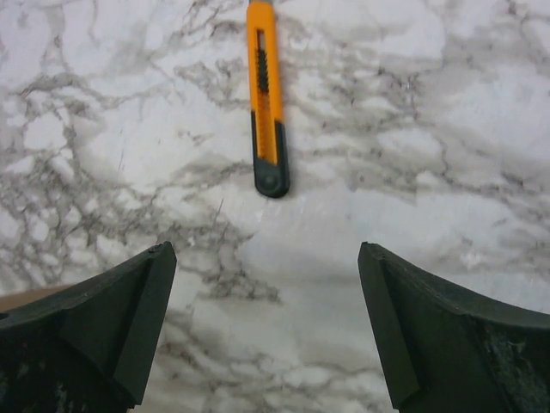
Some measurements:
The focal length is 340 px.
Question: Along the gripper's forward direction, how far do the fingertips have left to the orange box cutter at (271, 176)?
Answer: 10 cm.

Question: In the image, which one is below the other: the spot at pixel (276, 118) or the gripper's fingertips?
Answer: The gripper's fingertips.

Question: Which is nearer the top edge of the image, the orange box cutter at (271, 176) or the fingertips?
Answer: The orange box cutter at (271, 176).

